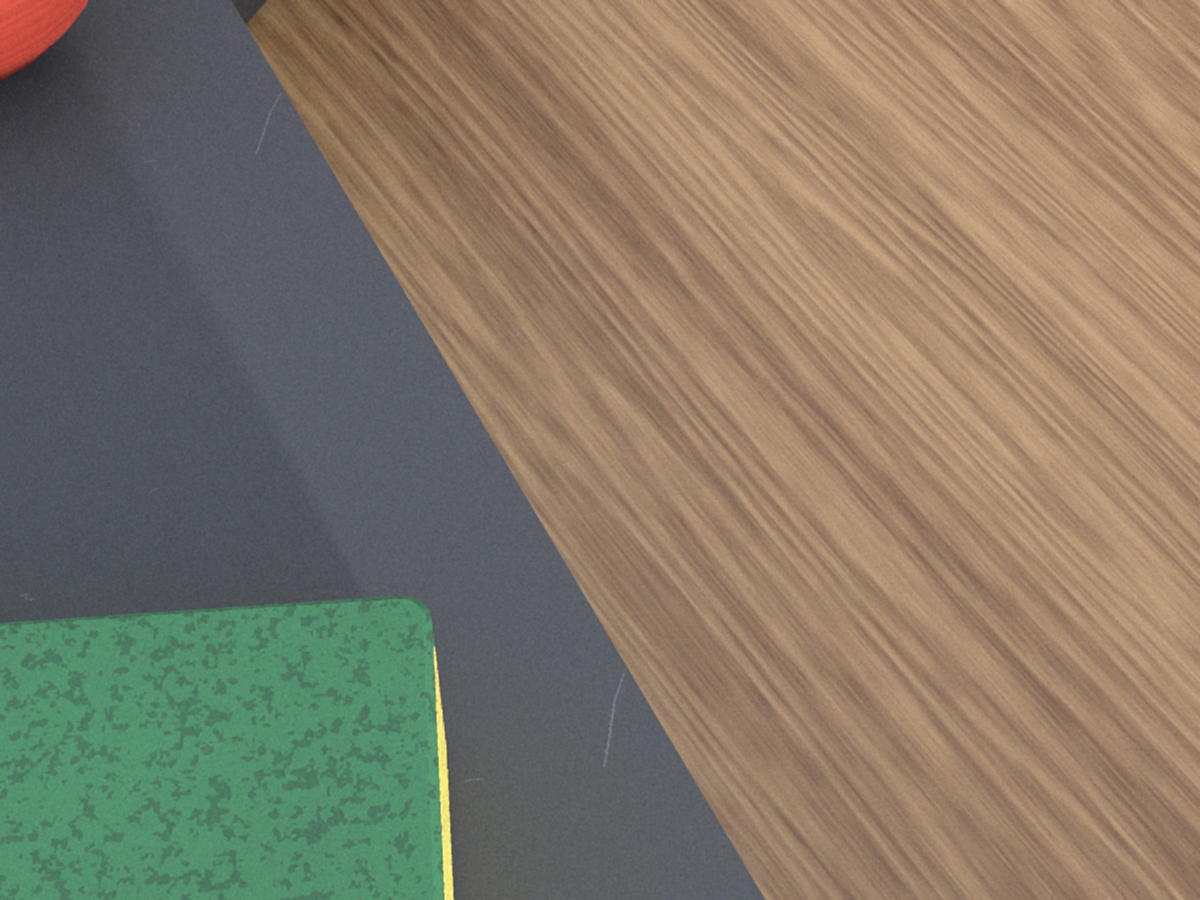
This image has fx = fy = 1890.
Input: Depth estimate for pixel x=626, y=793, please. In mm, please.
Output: 254 mm.
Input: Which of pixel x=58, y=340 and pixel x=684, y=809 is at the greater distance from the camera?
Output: Pixel x=58, y=340.
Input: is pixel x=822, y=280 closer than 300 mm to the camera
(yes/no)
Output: No.
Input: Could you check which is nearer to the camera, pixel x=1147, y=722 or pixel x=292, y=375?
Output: Pixel x=292, y=375.
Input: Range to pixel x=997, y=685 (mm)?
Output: 458 mm.
